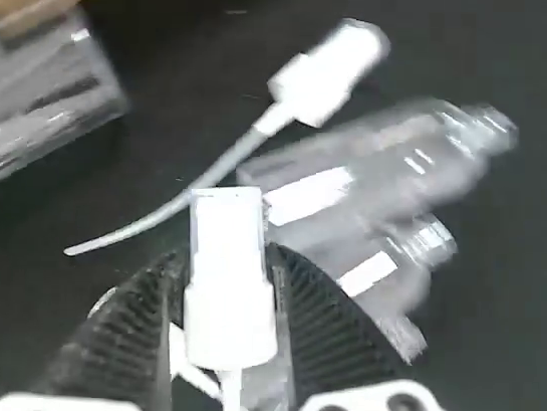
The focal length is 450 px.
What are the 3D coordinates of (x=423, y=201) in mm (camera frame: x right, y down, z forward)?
(74, -2, 228)

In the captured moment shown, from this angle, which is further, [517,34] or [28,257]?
[517,34]

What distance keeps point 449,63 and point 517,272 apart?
118 mm

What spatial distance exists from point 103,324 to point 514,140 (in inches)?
8.94

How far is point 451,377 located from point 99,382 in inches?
8.39

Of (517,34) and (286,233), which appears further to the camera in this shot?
(517,34)

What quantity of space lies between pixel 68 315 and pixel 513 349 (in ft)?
0.754

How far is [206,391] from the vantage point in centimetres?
21.2

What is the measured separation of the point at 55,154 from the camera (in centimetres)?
18.5

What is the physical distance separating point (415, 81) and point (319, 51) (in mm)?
51

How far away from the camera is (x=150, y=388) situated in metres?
0.086

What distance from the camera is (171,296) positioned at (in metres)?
0.115

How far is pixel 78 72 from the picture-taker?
0.605ft

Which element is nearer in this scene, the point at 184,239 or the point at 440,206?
the point at 184,239

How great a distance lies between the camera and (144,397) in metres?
0.084

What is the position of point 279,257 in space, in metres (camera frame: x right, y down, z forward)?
(0.002, 0.015, 0.133)

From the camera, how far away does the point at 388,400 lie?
0.082 metres

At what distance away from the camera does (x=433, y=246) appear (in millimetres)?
234

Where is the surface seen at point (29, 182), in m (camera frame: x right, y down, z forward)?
(-0.099, -0.009, 0.183)

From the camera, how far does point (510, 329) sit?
0.833 feet

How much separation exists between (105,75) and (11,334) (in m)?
0.114
